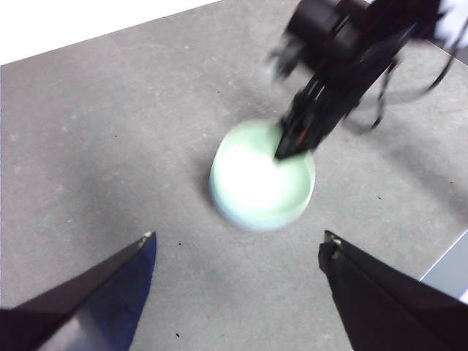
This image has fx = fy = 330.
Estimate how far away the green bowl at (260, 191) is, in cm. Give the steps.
Real size ≈ 13.8 cm
Edge pixels: (215, 158), (310, 196)
Size in pixels = sqrt((310 - 215)^2 + (196 - 158)^2) = 102 px
Depth = focal length * real size / size in pixels = 330 * 13.8 / 102 = 44.6 cm
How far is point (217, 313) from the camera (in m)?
0.44
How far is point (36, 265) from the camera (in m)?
0.45
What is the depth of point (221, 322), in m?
0.43
